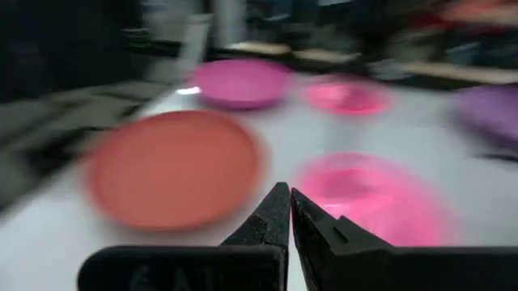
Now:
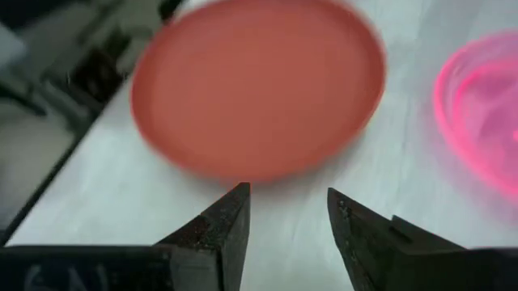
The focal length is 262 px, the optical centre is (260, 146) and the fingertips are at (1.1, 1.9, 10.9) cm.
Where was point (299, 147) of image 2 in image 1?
[207, 206]
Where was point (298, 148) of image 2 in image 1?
[206, 206]
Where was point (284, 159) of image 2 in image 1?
[195, 213]
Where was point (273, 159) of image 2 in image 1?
[187, 214]
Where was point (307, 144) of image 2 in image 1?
[213, 204]
